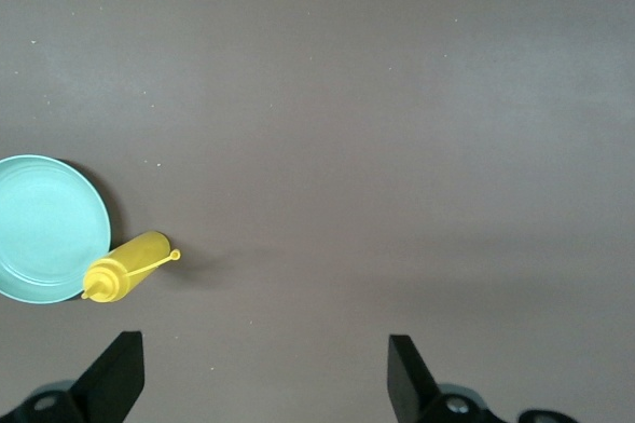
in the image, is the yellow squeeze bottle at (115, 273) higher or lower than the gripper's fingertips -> Higher.
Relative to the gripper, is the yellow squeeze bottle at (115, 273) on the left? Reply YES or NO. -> YES.
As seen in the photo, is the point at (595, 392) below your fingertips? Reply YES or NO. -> YES.
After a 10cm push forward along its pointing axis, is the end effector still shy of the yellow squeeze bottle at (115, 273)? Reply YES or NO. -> YES.
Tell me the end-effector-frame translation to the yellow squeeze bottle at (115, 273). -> 17.1cm left, 5.3cm down, 25.6cm forward.
